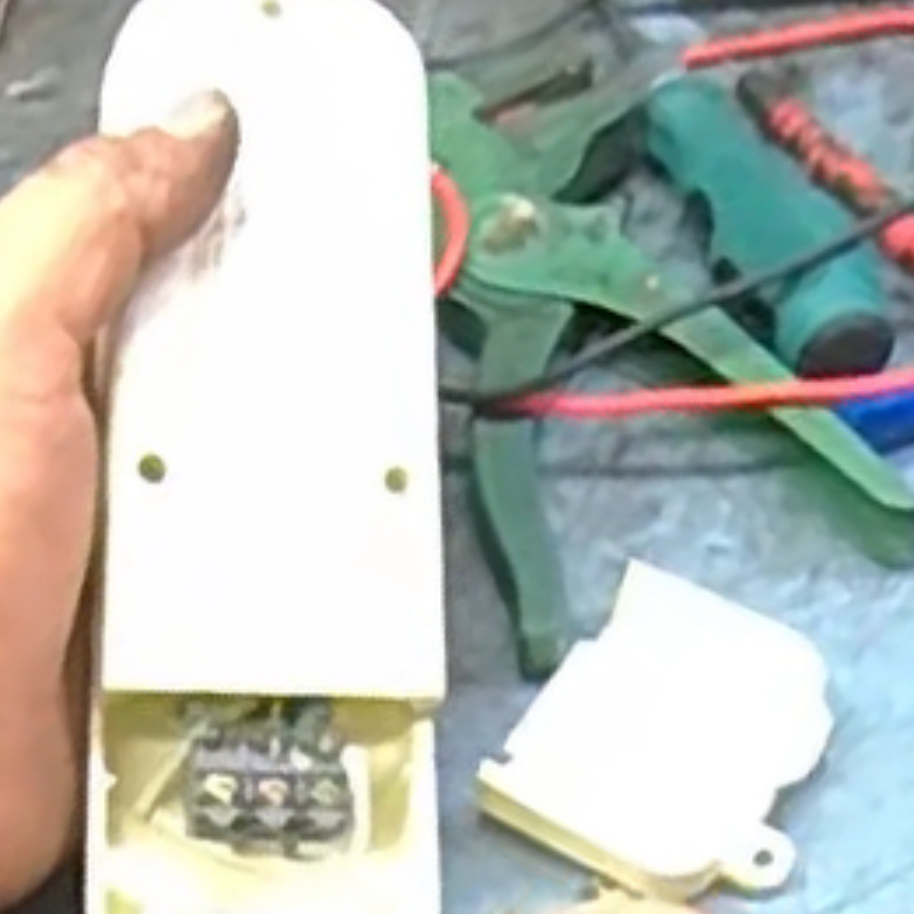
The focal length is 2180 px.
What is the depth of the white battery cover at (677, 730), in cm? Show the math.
Opposite edges: (505, 738), (793, 868)
Actual size ≈ 5.8 cm
Size in the image = √((793 - 505)² + (868 - 738)²) = 316 px
Distance = focal length · actual size / size in the image = 2180 · 5.8 / 316 = 40.0 cm
